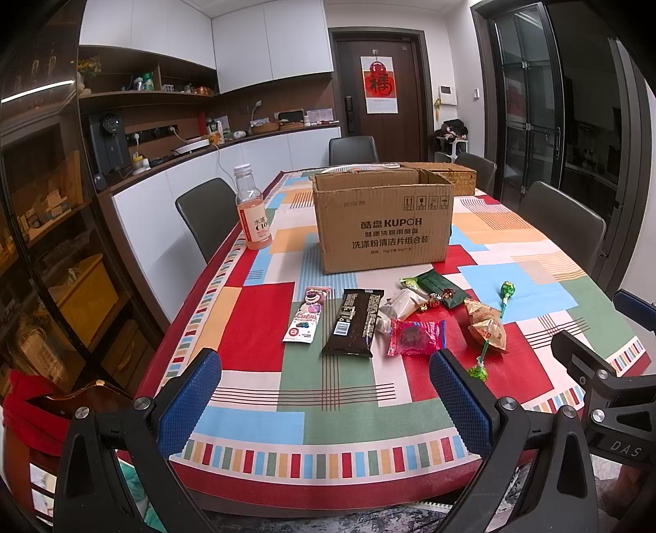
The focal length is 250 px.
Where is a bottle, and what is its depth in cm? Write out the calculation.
Location: (252, 213)
Edge pixels: (238, 210), (264, 204)
Span in the image = sqrt((264 - 238)^2 + (210 - 204)^2) = 27 px
True span ≈ 5.8 cm
Distance = focal length * true span / span in the image = 250 * 5.8 / 27 = 53.7 cm
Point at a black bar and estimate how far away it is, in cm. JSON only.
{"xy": [355, 322], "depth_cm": 32.7}
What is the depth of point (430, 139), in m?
2.151
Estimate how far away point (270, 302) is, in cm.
40.4
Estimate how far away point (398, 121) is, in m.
2.224
